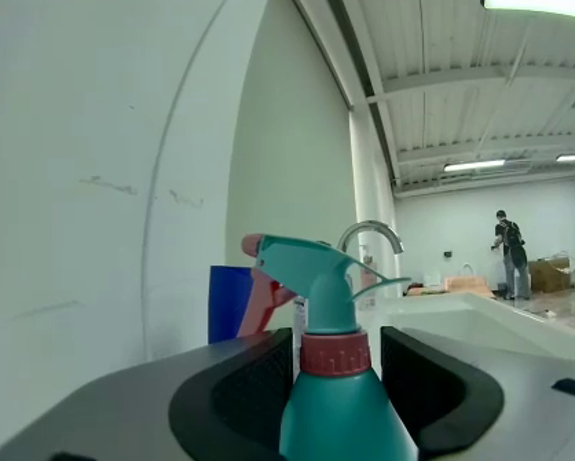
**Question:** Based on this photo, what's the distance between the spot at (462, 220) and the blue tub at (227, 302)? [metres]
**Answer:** approx. 4.768 metres

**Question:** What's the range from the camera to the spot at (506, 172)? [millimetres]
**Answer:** approx. 2642 millimetres

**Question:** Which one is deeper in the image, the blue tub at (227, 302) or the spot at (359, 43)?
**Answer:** the spot at (359, 43)

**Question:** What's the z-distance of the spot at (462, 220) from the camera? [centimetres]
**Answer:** approx. 327.3 centimetres

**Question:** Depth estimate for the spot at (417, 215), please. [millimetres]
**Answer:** approx. 3782 millimetres

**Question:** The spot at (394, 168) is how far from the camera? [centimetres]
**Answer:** approx. 328.1 centimetres

